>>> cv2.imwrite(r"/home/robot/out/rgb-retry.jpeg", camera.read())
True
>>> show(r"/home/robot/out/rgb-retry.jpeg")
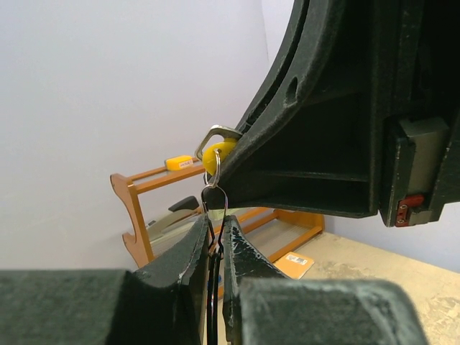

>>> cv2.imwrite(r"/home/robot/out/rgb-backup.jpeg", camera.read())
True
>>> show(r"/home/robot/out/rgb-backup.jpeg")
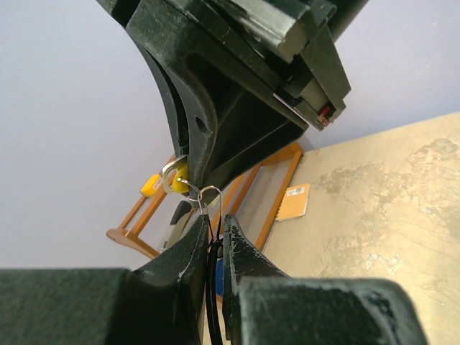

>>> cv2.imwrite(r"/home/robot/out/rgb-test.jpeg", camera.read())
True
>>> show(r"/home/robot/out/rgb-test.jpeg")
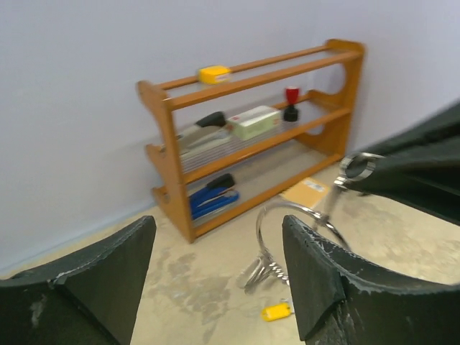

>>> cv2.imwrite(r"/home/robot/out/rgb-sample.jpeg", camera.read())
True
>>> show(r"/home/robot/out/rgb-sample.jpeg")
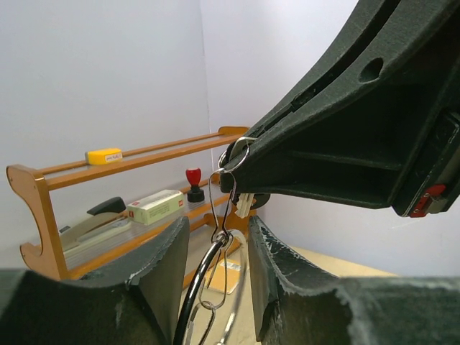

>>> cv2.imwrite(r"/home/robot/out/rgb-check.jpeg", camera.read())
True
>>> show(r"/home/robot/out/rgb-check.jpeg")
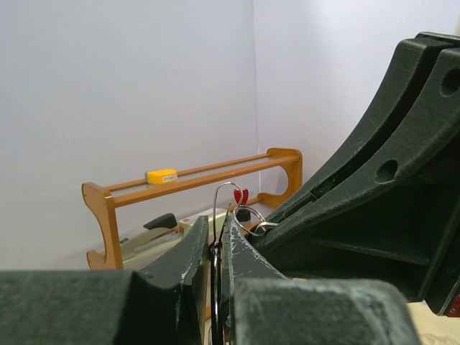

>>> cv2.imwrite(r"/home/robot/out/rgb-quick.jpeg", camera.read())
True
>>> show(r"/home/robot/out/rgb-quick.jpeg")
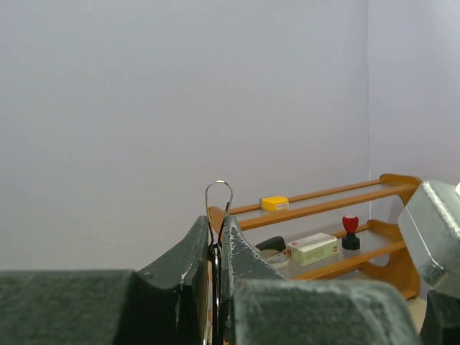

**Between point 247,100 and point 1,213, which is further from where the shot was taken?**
point 247,100

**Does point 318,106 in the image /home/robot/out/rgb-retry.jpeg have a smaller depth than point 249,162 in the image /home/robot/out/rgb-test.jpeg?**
yes

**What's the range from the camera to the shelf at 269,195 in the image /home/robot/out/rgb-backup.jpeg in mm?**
825

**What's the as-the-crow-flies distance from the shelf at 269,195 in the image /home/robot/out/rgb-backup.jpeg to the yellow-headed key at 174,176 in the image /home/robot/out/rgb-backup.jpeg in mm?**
697

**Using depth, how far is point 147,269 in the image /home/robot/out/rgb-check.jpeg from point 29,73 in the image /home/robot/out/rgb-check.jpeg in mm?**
558

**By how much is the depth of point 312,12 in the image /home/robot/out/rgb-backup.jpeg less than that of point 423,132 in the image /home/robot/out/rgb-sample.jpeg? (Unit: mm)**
40

